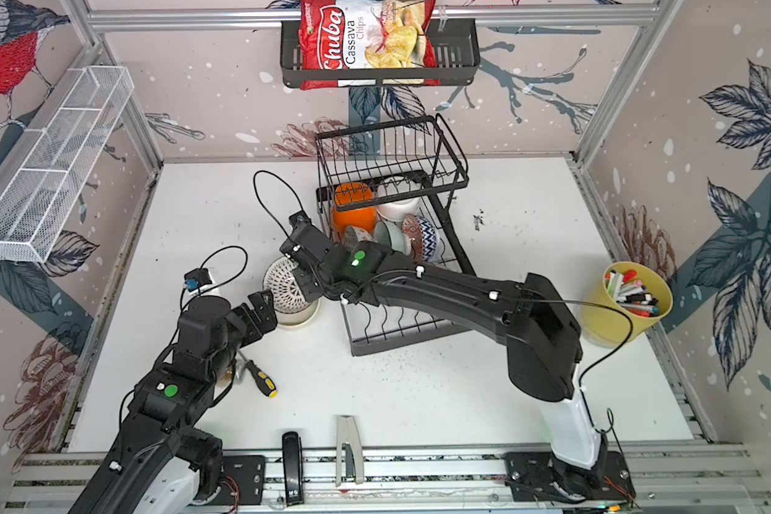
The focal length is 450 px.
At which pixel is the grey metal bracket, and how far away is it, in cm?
(346, 429), 77.8 cm
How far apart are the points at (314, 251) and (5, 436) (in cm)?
61.1
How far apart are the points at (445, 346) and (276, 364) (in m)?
0.34
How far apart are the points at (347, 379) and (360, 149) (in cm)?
62.7
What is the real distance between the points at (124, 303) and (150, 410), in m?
0.48
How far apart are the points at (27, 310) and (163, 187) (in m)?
0.47
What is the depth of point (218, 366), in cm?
62.7
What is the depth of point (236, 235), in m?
1.08
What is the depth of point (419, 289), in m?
0.56
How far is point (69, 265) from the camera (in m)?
0.91
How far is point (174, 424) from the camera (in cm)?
52.9
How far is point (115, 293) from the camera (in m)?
1.04
